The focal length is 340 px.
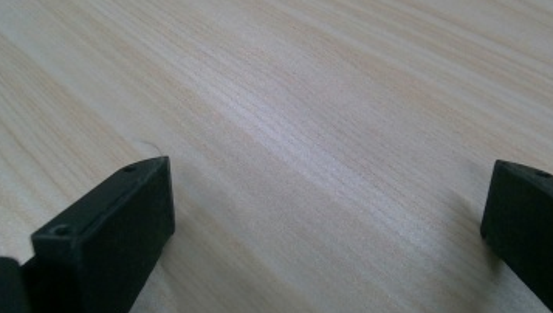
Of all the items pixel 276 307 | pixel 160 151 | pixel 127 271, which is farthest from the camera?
pixel 160 151

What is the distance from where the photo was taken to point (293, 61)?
0.126 m

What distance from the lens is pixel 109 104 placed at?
0.122 meters

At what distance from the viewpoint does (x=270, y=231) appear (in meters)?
0.100

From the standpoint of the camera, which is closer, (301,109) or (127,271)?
(127,271)

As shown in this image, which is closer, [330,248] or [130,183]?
[130,183]

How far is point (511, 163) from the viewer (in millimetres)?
79

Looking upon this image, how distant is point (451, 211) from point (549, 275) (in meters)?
0.034

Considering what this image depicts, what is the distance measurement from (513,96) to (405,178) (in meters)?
0.054

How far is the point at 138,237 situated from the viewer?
0.236ft

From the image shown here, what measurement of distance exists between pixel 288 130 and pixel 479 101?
2.70 inches

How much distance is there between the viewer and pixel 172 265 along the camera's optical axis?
0.097 m

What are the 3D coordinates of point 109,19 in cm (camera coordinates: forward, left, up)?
(14.0, 6.9, 5.7)

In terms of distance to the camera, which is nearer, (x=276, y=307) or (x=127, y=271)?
(x=127, y=271)

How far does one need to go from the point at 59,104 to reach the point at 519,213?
14.5 cm

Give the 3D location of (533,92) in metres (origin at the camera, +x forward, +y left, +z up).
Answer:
(0.115, -0.093, 0.023)

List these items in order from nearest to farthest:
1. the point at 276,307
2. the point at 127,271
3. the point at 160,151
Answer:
1. the point at 127,271
2. the point at 276,307
3. the point at 160,151

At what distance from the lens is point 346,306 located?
90 mm

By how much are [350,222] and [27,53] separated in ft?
0.453

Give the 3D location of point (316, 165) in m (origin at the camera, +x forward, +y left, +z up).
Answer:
(0.108, -0.013, -0.003)

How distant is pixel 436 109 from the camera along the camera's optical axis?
0.114 meters

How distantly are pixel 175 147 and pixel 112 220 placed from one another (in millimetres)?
52

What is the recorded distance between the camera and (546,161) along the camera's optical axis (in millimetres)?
104
